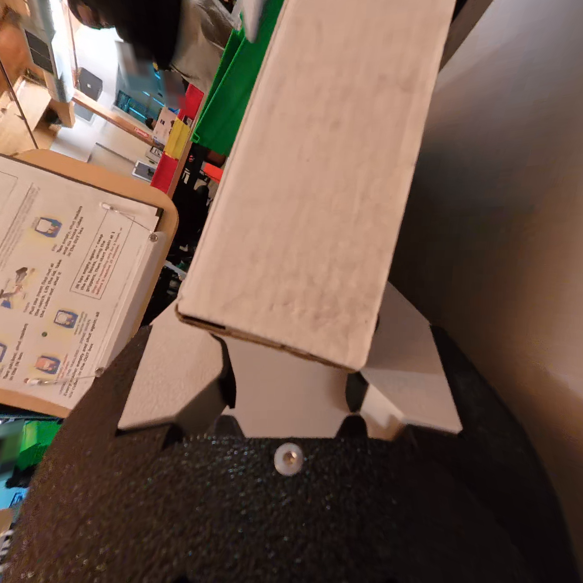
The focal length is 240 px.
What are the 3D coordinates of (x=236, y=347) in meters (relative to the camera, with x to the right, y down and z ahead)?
(-0.062, 0.062, 0.273)

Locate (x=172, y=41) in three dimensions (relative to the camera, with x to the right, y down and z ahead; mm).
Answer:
(-488, -1026, 1004)

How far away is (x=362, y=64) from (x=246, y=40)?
0.222 metres

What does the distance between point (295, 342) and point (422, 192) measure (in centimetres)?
13.4

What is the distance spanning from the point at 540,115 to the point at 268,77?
12.5cm

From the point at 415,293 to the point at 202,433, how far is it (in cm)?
11.5

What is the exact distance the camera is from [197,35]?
3.297 ft

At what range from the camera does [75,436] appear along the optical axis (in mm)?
57

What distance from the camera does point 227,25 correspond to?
1028 millimetres

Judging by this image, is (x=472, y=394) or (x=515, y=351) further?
(x=515, y=351)

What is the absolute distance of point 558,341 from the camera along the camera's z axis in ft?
0.275

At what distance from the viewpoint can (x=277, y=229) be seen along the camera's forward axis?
64 millimetres

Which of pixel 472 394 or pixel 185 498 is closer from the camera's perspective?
pixel 185 498

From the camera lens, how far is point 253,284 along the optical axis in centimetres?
6.3

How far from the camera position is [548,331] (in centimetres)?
8.6

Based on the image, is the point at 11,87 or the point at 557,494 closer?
the point at 557,494

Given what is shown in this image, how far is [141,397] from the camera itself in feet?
0.216
